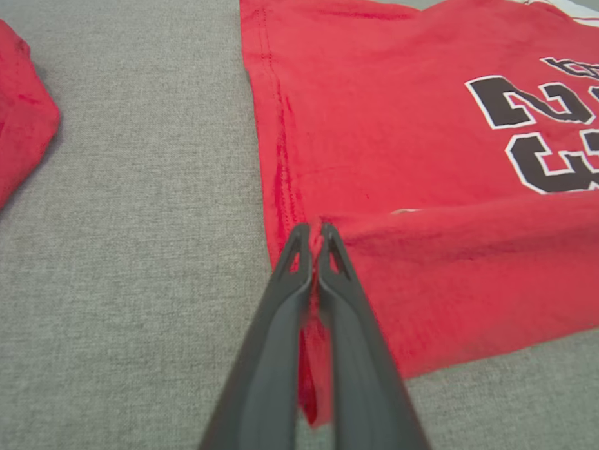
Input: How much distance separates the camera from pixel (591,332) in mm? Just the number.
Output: 139
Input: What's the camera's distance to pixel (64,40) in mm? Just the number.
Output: 210
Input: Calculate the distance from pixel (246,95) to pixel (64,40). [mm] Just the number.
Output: 140
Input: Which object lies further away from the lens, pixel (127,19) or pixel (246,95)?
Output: pixel (127,19)
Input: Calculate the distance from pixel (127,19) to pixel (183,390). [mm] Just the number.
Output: 254
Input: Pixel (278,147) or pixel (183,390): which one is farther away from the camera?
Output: pixel (278,147)
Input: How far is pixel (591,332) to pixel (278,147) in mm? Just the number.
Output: 172
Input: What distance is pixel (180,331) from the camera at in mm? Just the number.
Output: 128
